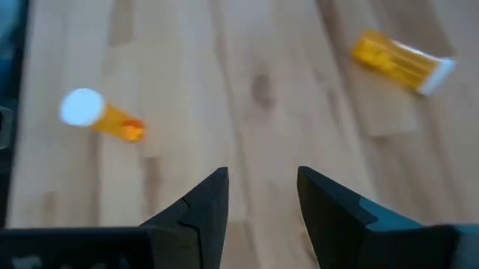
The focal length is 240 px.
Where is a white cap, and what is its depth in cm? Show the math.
Location: (82, 105)
Opposite edges: (60, 107), (104, 107)
Size in the image = 104 - 60 = 44 px
Real size ≈ 3.1 cm
Distance from the camera = focal length × real size / size in the image = 240 × 3.1 / 44 = 16.9 cm
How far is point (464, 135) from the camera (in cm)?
17.3
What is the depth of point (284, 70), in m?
0.210
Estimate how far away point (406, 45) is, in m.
0.196
